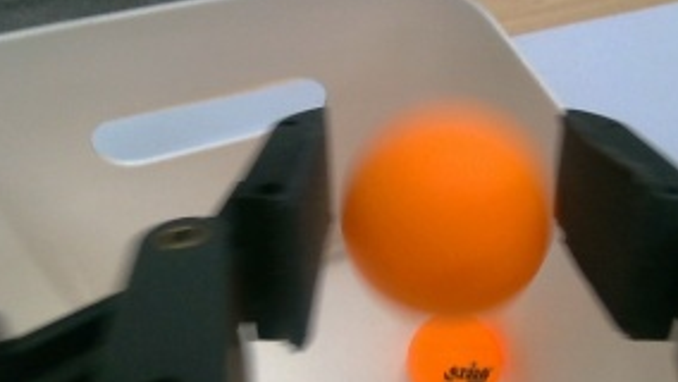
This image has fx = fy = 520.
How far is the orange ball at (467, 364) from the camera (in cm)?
21.9
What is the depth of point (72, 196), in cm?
18.7
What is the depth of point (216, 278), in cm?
6.8
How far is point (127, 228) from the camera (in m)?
0.206
